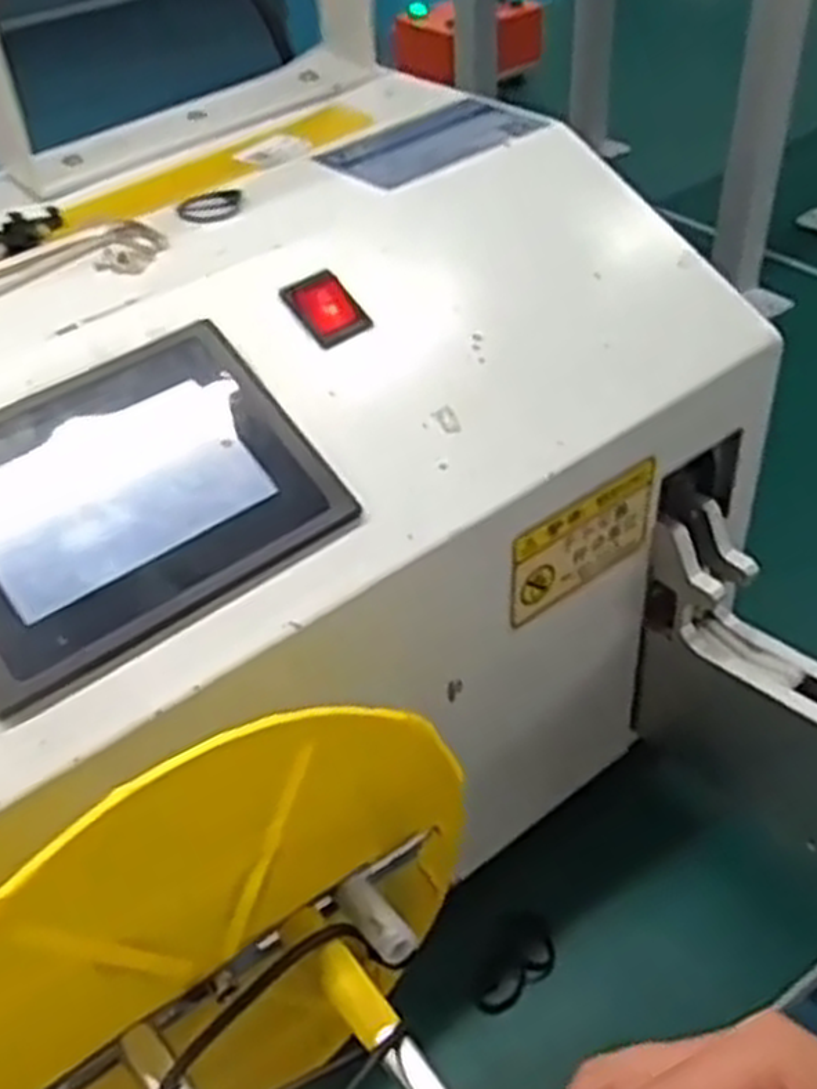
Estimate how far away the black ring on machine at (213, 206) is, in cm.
47.4
